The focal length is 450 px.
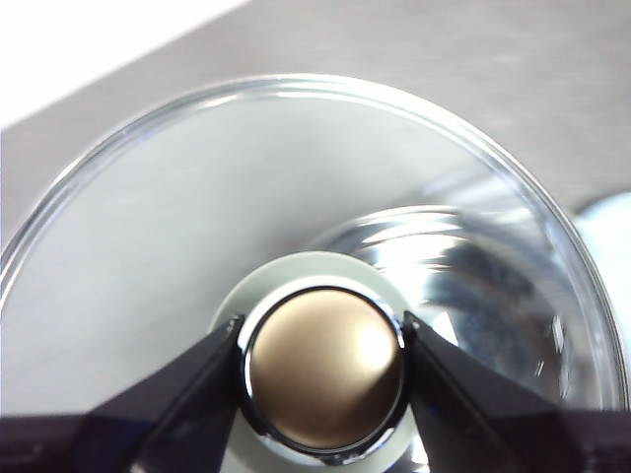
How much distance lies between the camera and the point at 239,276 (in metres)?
0.489

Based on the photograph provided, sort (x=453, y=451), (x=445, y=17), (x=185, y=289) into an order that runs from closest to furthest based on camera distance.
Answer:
(x=453, y=451)
(x=185, y=289)
(x=445, y=17)

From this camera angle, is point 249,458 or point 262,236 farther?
point 262,236

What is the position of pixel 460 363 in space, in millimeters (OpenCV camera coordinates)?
(30, 27, 97)

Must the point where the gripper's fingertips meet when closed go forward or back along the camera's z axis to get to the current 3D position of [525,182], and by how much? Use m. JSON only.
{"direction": "forward", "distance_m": 0.036}

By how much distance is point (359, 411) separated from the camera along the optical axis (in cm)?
10.2

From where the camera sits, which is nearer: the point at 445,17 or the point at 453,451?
the point at 453,451

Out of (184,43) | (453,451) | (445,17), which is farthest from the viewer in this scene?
(184,43)

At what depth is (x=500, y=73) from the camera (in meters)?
0.527

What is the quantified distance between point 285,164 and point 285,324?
0.436m

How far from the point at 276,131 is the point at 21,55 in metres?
0.319

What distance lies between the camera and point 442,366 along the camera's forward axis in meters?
0.096

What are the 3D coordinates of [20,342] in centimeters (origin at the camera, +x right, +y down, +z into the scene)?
(-33.6, 11.7, 49.9)

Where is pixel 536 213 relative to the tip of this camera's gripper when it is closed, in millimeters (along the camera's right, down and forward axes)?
(79, -36, 32)

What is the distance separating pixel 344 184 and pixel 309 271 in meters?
0.399

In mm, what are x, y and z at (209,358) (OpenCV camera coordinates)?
(-25, 27, 101)

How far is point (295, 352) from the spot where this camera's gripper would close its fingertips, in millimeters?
29

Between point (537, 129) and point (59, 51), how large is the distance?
578mm

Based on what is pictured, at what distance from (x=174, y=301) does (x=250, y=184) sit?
0.157 m

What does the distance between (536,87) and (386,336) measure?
1.662 ft

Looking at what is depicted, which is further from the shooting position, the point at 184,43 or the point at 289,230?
the point at 184,43

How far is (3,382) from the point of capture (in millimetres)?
486

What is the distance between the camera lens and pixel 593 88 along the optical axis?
50.4 centimetres

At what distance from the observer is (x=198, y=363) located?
99mm

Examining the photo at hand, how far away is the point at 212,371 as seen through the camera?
0.097 meters

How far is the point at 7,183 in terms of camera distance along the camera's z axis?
0.579m

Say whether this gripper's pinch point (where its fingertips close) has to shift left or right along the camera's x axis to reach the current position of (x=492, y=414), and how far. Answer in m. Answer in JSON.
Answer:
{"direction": "right", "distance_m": 0.029}
